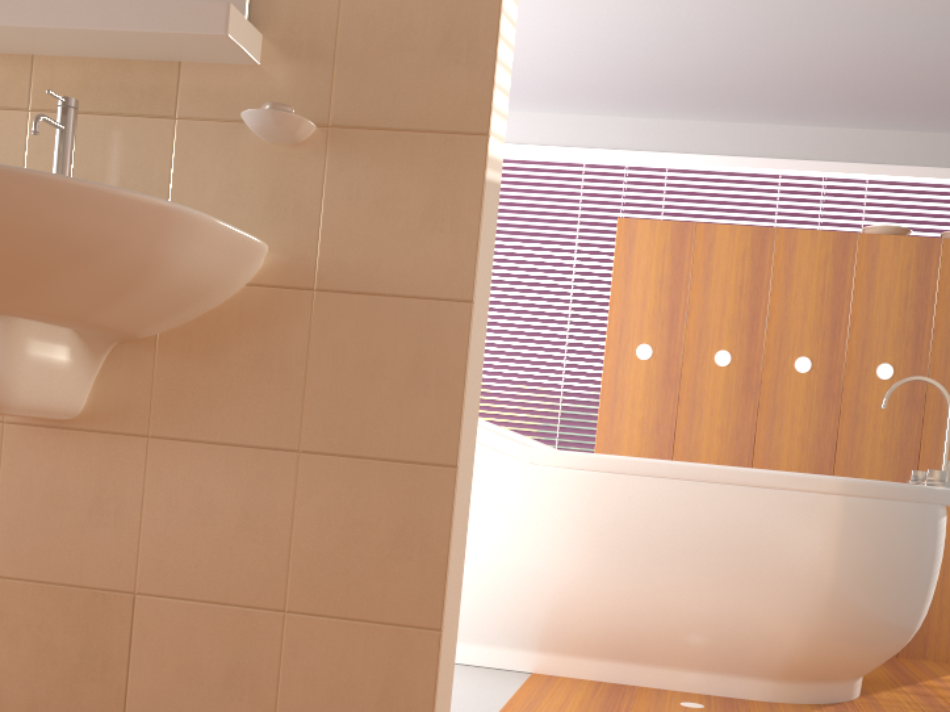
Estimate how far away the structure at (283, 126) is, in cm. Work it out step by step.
Opposite edges: (241, 118), (316, 128)
Real span ≈ 12.2 cm
Span in pixels = √((316 − 241)² + (128 − 118)²) = 76 px
Focal length ≈ 1170 px
Depth = focal length × real span / span in pixels = 1170 × 12.2 / 76 = 187.8 cm
